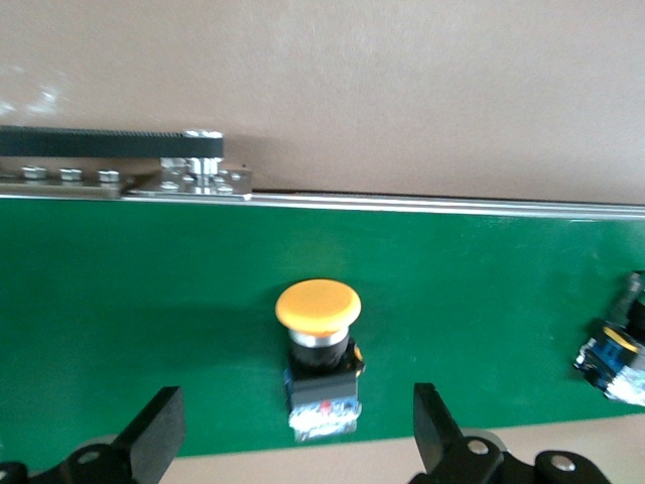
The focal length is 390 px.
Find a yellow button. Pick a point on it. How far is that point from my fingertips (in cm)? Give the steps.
Where the fingertips would meet: pixel (301, 394), depth ≈ 16.4 cm
Yellow button: pixel (316, 307), depth ≈ 18.0 cm
Forward = object depth − fingertip depth = 18.0 − 16.4 = 1.6 cm
Right of the fingertips ≈ 0.6 cm
Down from the fingertips ≈ -3.4 cm
Total distance = √(forward² + right² + down²) = √(1.6² + 0.6² + (-3.4)²) = 3.8 cm
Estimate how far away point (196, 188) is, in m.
0.18
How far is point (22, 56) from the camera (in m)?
0.20
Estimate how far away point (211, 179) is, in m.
0.20
